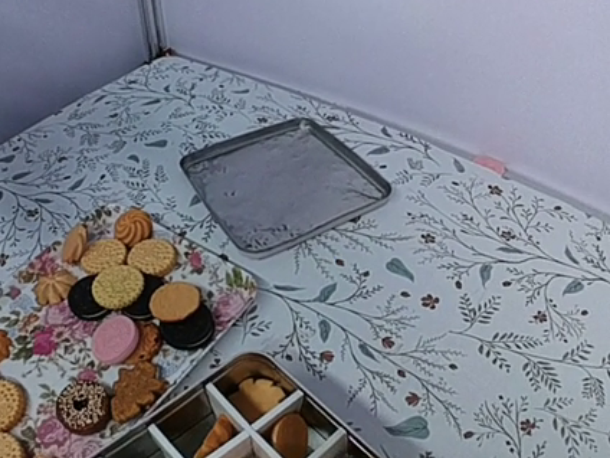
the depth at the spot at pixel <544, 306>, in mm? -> Roughly 422 mm
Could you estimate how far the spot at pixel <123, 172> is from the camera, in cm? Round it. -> Roughly 56 cm
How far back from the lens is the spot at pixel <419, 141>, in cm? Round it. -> Roughly 61 cm
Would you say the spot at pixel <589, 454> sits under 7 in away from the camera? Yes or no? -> No
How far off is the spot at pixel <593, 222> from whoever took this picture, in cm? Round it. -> Roughly 51 cm
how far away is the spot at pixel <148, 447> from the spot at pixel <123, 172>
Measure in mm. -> Roughly 360 mm
